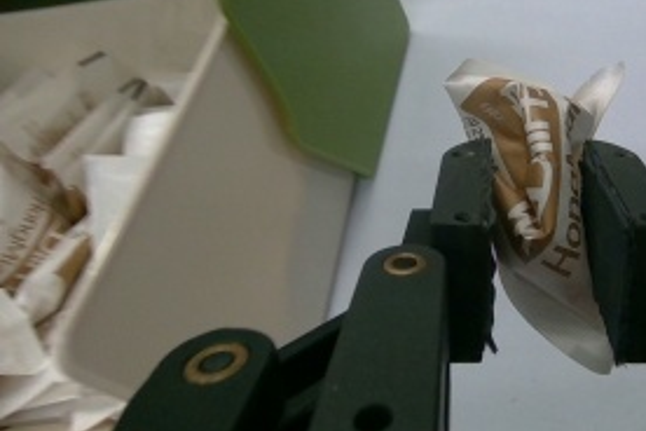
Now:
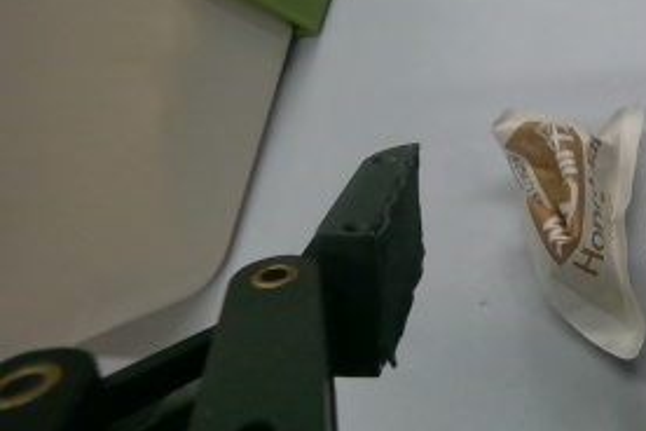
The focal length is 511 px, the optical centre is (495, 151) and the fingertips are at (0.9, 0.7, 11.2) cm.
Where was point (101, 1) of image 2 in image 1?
[259, 188]
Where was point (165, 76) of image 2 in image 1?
[286, 232]
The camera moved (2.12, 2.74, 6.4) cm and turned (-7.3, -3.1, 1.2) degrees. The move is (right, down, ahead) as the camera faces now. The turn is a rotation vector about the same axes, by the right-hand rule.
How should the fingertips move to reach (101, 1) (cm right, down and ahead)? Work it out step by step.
Match in image 1: (259, 188)
Lens distortion: small
With the camera's turn undone = (259, 188) rotated by (7.3, 3.1, -1.2) degrees = (292, 127)
Shift in x = 292 - 101 = 191 px
Pixels from centre = 292 - 495 = -203 px
Depth = (focal length * move right - pixels from centre * move ahead) / shift = (511 * 2.12 - (-203) * 6.4) / 191 = (1083.32 - (-1299.2)) / 191 = 2382.52 / 191 = 12.5 cm
Right of the camera = (x - centre x) * depth / focal length = (101 - 495) * 12.5 / 511 = -9.6 cm
Down from the camera = (y - centre y) * depth / focal length = (1 - 151) * 12.5 / 511 = -3.7 cm
Offset = (right, down, depth) - fingertips = (-9.6, -3.7, 12.5) - (0.9, 0.7, 11.2) = (-10.5, -4.4, 1.3) cm
Would the fingertips close on that exact spot? no
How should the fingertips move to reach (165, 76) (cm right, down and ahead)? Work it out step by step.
Match in image 1: (286, 232)
Lens distortion: small
With the camera's turn undone = (286, 232) rotated by (7.3, 3.1, -1.2) degrees = (321, 169)
Shift in x = 321 - 165 = 156 px
Pixels from centre = 321 - 495 = -174 px
Depth = (focal length * move right - pixels from centre * move ahead) / shift = (511 * 2.12 - (-174) * 6.4) / 156 = (1083.32 - (-1113.6)) / 156 = 2196.92 / 156 = 14.1 cm
Right of the camera = (x - centre x) * depth / focal length = (165 - 495) * 14.1 / 511 = -9.1 cm
Down from the camera = (y - centre y) * depth / focal length = (76 - 151) * 14.1 / 511 = -2.1 cm
Offset = (right, down, depth) - fingertips = (-9.1, -2.1, 14.1) - (0.9, 0.7, 11.2) = (-10.0, -2.8, 2.9) cm
Would the fingertips close on that exact spot? no
